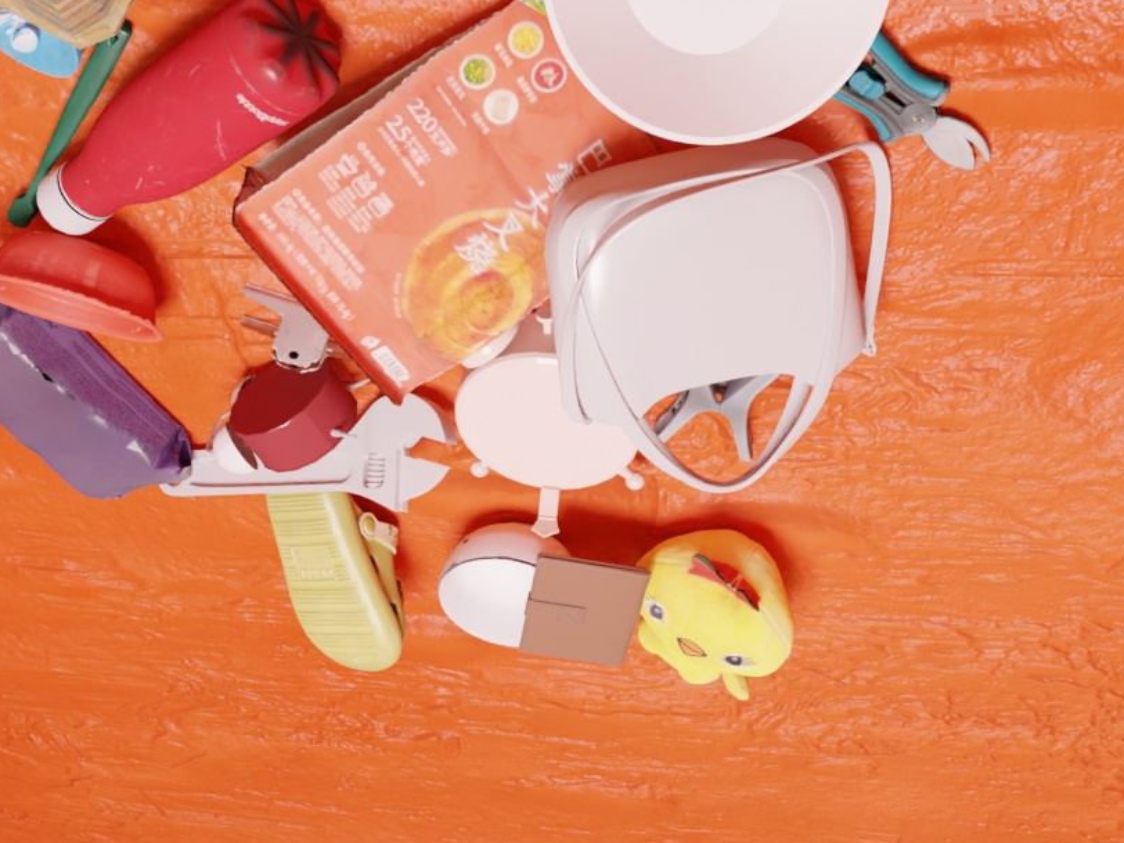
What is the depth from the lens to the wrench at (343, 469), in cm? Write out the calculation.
Opposite edges: (194, 451), (449, 469)
Actual size parallel to the image plane ~ 19.5 cm
Size in pixels = sqrt((449 - 194)**2 + (469 - 451)**2) = 256 px
Focal length ~ 1270 px
Depth = focal length * actual size / size in pixels = 1270 * 19.5 / 256 = 96.7 cm
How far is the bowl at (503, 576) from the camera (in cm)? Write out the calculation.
Opposite edges: (527, 524), (466, 632)
Actual size parallel to the image plane ~ 10.0 cm
Size in pixels = sqrt((527 - 466)**2 + (632 - 524)**2) = 124 px
Depth = focal length * actual size / size in pixels = 1270 * 10.0 / 124 = 102.4 cm
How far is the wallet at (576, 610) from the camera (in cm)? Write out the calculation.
Opposite edges: (526, 602), (639, 619)
Actual size parallel to the image plane ~ 8.8 cm
Size in pixels = sqrt((639 - 526)**2 + (619 - 602)**2) = 114 px
Depth = focal length * actual size / size in pixels = 1270 * 8.8 / 114 = 98.0 cm
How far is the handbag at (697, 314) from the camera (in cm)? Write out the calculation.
Opposite edges: (717, 145), (717, 493)
Actual size parallel to the image plane ~ 20.8 cm
Size in pixels = 493 - 145 = 348 px
Depth = focal length * actual size / size in pixels = 1270 * 20.8 / 348 = 75.9 cm
